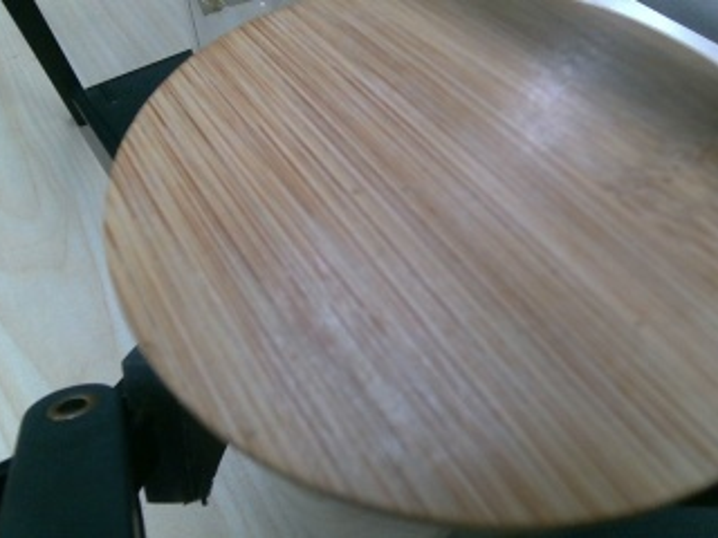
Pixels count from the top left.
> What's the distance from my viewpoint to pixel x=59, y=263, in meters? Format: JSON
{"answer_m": 0.185}
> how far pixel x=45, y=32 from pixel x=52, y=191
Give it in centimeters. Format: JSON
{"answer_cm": 6.2}
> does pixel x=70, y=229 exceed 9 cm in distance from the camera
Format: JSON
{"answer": true}
